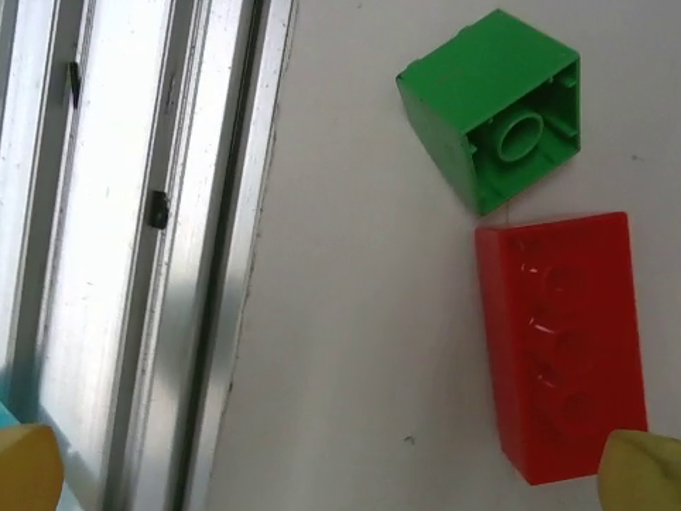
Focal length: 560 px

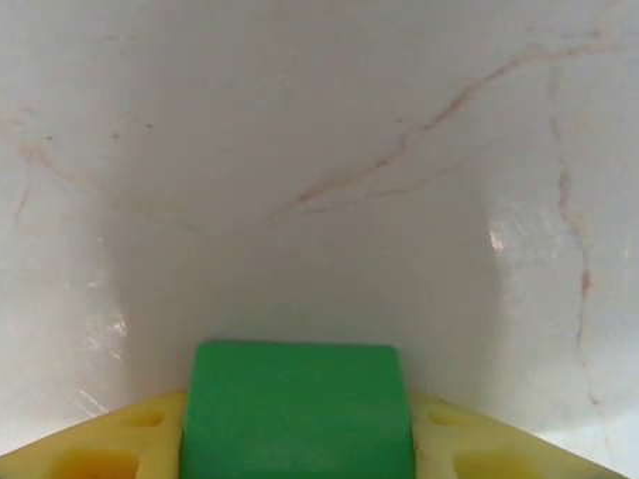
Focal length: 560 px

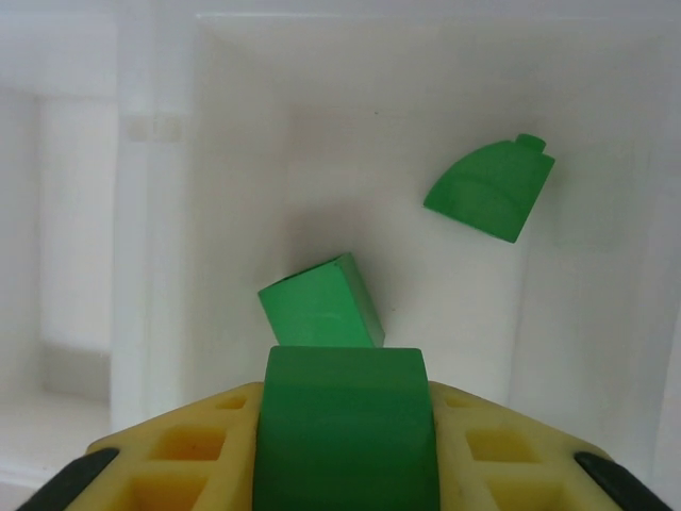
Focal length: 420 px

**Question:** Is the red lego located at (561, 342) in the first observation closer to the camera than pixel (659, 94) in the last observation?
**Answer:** No.

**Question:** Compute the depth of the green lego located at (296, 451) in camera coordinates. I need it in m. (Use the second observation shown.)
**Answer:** 0.074 m.

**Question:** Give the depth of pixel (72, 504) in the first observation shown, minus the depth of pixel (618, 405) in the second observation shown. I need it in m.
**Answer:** 0.054 m.

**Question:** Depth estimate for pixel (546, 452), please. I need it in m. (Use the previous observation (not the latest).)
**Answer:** 0.073 m.

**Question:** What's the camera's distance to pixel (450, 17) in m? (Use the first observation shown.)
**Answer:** 0.149 m.

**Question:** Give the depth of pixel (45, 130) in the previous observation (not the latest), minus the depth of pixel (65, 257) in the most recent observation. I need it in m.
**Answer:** -0.125 m.

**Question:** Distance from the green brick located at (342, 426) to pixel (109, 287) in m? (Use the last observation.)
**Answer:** 0.164 m.

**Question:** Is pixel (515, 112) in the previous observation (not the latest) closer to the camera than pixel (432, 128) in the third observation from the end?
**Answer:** Yes.

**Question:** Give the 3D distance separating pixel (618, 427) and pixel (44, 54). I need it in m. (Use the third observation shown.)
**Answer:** 0.187 m.

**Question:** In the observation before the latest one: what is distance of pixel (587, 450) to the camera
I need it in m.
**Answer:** 0.099 m.

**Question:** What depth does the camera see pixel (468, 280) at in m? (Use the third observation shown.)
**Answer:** 0.165 m.

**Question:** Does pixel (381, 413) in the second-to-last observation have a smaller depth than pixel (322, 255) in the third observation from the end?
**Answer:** Yes.

